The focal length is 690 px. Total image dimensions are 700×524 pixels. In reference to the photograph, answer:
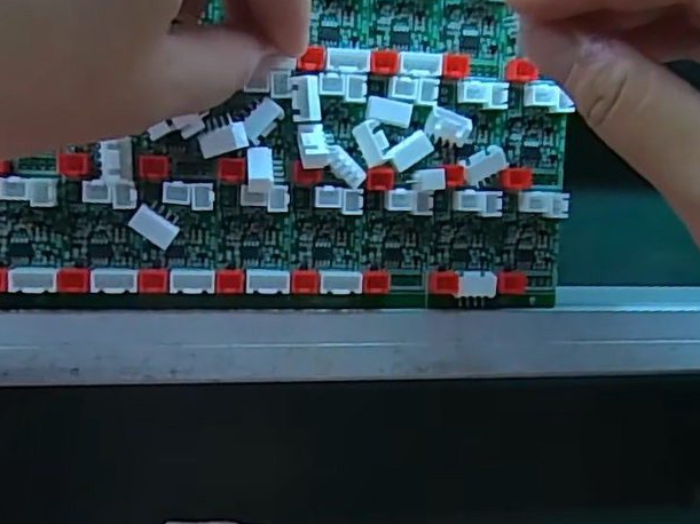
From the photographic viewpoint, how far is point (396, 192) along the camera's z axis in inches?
8.22

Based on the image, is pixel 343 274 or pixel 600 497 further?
pixel 600 497

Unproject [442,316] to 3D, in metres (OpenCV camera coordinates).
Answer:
(0.030, 0.017, 0.221)

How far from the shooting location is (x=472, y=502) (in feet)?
1.035

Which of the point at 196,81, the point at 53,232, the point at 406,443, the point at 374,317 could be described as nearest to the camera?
the point at 196,81

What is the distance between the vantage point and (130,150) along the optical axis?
19.4cm

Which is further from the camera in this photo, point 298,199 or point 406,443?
point 406,443

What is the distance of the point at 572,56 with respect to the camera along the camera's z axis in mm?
164

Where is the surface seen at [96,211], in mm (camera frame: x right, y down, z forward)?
(-74, -15, 200)

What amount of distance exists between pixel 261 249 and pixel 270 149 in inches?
1.21

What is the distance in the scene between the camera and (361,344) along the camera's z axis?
217 mm

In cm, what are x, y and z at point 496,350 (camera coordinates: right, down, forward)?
(4.7, 2.9, 22.6)

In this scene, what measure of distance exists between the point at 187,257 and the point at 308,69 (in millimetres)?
67

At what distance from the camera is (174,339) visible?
0.673ft

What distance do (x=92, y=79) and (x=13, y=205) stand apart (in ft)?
0.276

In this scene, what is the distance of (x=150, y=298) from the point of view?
0.655 feet

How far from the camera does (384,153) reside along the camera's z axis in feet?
0.675

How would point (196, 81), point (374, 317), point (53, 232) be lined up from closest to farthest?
1. point (196, 81)
2. point (53, 232)
3. point (374, 317)

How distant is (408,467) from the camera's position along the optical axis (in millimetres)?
326

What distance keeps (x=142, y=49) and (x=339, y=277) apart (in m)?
0.098

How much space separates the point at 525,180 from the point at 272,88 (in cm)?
8.3

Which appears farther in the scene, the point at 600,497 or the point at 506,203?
the point at 600,497

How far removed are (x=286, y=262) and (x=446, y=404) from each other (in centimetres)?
14.9
